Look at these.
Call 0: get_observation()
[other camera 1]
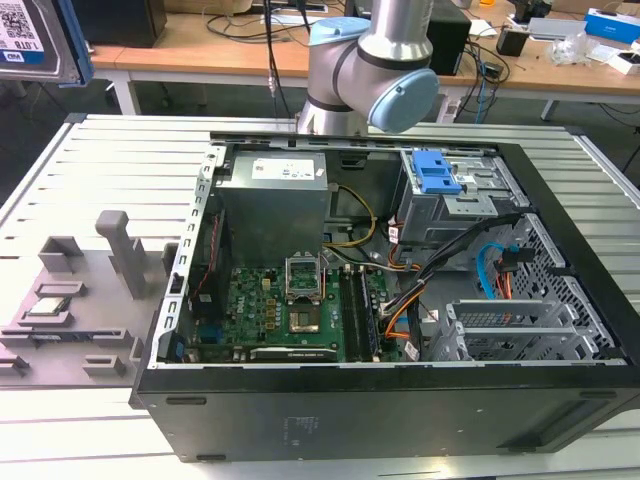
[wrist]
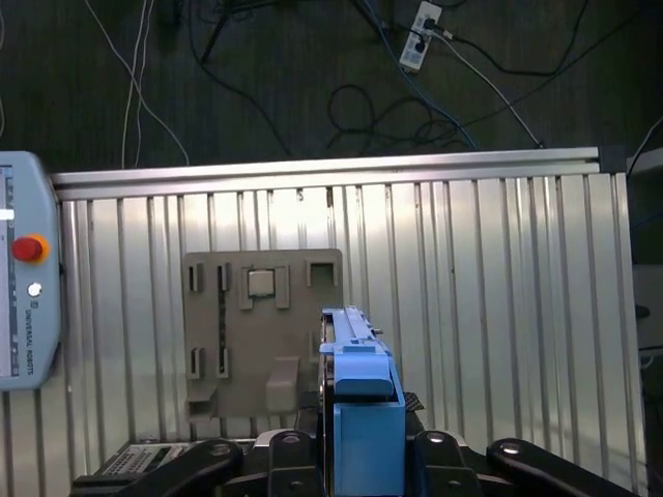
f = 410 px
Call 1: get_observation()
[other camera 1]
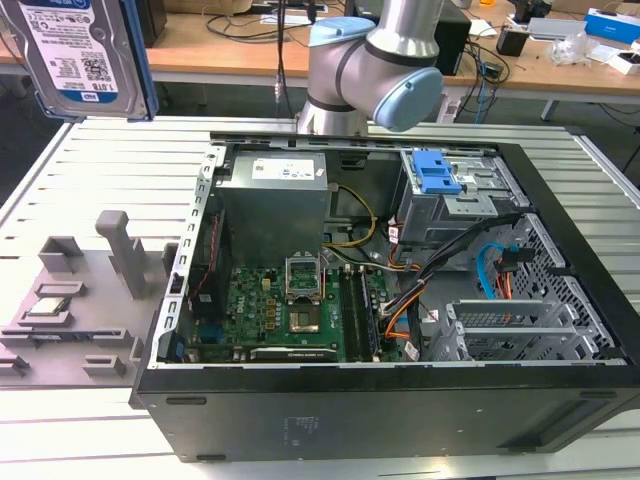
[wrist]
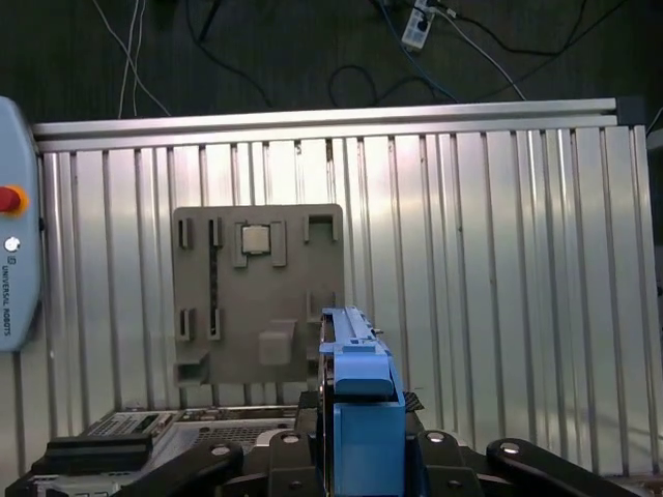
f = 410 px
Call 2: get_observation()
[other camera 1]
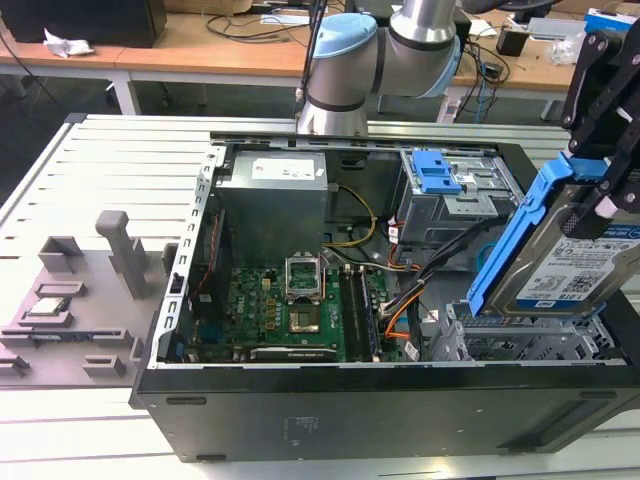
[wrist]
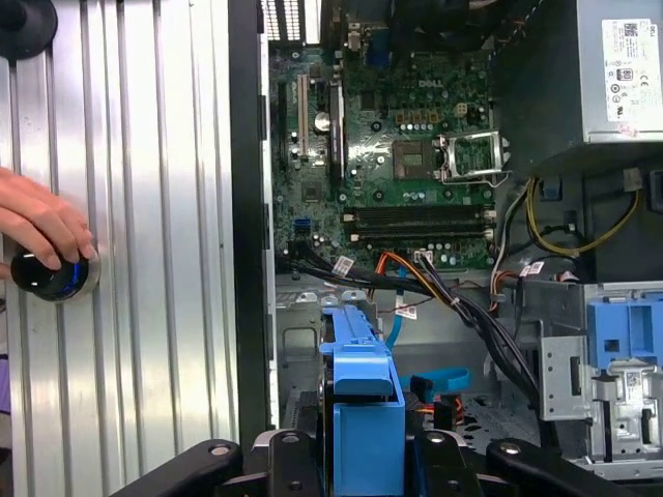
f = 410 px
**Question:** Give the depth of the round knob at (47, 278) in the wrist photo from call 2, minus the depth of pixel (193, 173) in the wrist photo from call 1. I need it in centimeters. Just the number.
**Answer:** -12

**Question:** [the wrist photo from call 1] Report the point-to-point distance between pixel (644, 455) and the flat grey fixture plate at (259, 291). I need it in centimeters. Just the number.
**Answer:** 54

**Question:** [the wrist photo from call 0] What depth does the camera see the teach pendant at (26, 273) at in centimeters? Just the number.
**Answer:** 50

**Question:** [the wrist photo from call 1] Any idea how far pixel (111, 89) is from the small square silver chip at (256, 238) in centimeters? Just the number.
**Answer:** 118

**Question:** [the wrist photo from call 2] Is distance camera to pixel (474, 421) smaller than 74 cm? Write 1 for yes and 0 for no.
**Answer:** 1

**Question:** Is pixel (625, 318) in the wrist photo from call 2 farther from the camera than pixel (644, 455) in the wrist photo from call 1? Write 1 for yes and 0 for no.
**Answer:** 0

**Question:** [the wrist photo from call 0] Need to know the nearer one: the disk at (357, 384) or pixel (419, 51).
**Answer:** disk at (357, 384)

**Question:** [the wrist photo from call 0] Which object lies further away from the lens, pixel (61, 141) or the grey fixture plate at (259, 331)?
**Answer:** pixel (61, 141)

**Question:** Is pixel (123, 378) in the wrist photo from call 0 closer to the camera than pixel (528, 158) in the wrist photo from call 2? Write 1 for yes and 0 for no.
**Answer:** 0

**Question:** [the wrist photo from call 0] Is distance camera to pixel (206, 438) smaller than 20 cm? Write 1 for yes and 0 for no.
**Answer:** 0

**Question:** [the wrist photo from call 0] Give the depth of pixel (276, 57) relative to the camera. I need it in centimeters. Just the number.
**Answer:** 139

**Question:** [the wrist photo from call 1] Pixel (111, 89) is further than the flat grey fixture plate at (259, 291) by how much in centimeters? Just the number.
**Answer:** 84

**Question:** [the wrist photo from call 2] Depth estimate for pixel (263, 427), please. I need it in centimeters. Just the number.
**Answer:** 28

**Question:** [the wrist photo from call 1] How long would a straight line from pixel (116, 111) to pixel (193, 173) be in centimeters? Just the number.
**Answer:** 105

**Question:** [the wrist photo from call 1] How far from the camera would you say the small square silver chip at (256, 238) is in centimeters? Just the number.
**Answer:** 50

